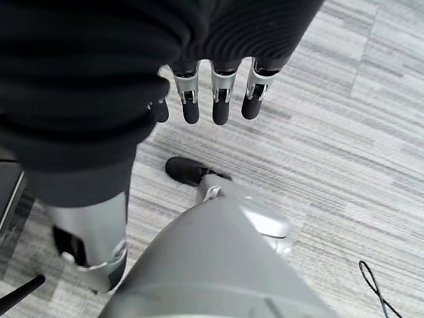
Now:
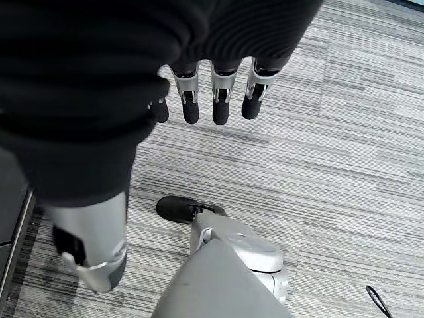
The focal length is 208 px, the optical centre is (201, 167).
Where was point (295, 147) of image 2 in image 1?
[317, 126]
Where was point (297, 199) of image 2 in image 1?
[309, 180]
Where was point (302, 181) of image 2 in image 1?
[317, 162]
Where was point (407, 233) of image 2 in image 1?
[414, 232]
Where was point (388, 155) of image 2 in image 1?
[413, 150]
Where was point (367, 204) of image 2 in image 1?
[380, 196]
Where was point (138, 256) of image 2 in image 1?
[141, 208]
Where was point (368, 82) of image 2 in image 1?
[408, 69]
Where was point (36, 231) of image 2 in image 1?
hidden
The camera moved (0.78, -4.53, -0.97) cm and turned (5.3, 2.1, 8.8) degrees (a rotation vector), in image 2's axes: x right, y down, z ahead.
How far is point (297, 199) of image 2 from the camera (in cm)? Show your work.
Same point in image 1: (309, 180)
Lens distortion: small
With the camera's turn undone = (309, 180) rotated by (-5.3, -2.1, -8.8) degrees = (302, 183)
Shift in y = 183 - 199 = -16 px
Pixels from centre = 183 - 167 = 16 px
Depth = (focal length · move down - pixels from centre · move ahead) / shift = (208 · (-4.53) - 16 · (-0.97)) / (-16) = (-942.24 - (-15.52)) / (-16) = -926.72 / (-16) = 57.9 cm
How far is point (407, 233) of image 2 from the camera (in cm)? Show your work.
Same point in image 1: (414, 232)
Lens distortion: small
With the camera's turn undone = (414, 232) rotated by (-5.3, -2.1, -8.8) degrees = (413, 218)
Shift in y = 218 - 233 = -15 px
Pixels from centre = 218 - 167 = 51 px
Depth = (focal length · move down - pixels from centre · move ahead) / shift = (208 · (-4.53) - 51 · (-0.97)) / (-15) = (-942.24 - (-49.47)) / (-15) = -892.77 / (-15) = 59.5 cm
